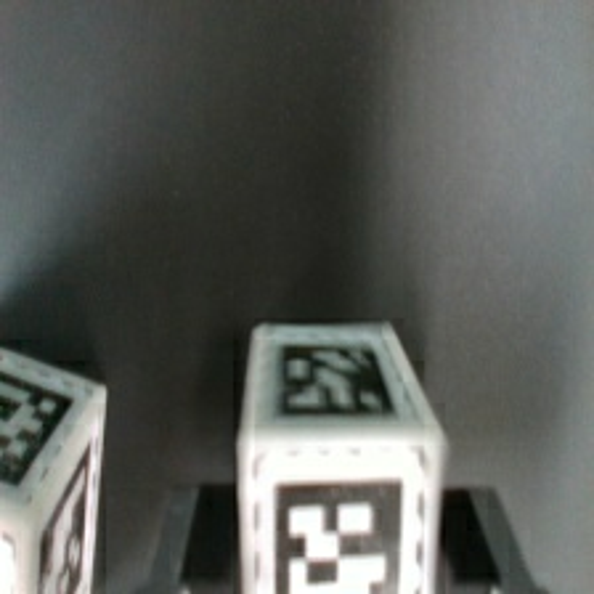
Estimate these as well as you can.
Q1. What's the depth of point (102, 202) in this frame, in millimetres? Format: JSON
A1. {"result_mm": 84}

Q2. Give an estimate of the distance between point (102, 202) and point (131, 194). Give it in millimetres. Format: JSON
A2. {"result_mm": 6}

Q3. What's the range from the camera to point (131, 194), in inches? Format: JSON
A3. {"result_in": 3.3}

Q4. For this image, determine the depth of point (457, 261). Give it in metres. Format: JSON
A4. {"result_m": 0.090}

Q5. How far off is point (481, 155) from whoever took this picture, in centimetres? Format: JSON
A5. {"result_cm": 8.7}

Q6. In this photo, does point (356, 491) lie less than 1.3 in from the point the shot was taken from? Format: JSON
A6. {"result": false}

